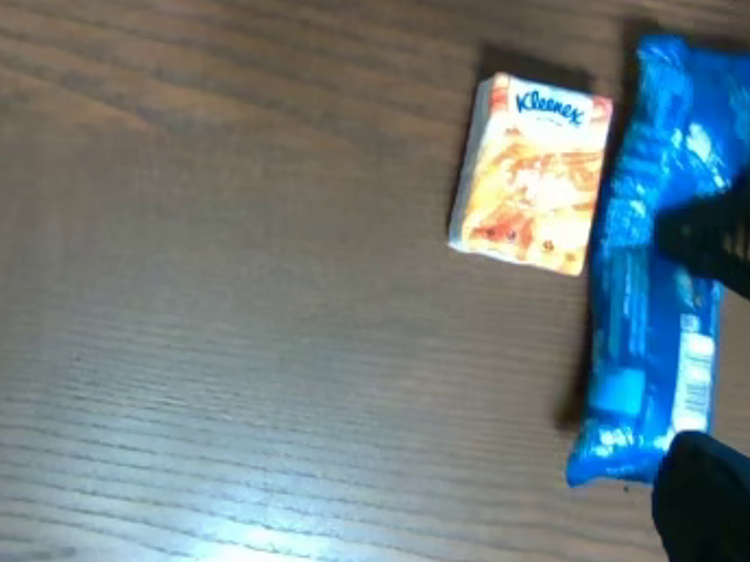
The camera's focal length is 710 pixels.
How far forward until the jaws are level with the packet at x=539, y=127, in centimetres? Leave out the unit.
19.9
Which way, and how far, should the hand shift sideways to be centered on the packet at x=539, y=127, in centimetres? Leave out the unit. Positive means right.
8.9
